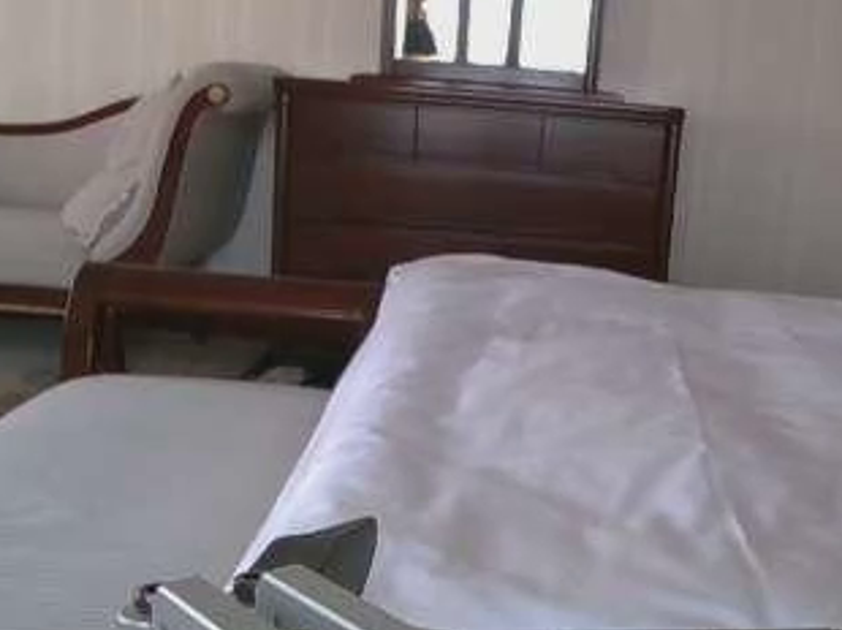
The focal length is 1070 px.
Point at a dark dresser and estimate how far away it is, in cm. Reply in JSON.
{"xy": [392, 169], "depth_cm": 301.0}
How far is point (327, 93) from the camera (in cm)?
296.3
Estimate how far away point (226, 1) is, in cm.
336.1
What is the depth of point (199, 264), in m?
3.210
